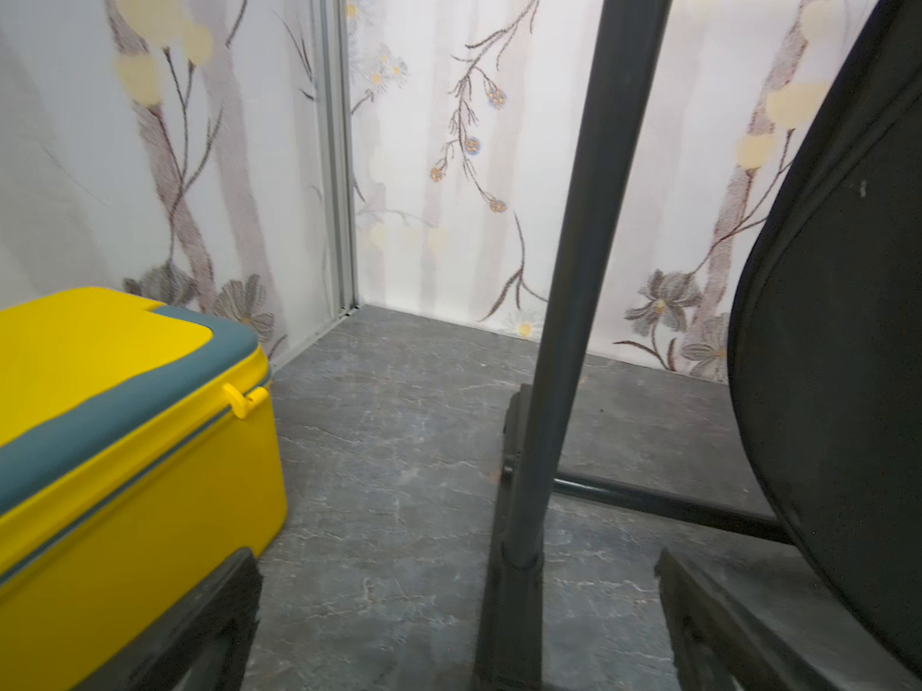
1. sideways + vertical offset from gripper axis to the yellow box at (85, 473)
left by 14.4 cm, then down by 2.0 cm
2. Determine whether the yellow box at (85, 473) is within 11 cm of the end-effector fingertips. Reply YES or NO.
NO
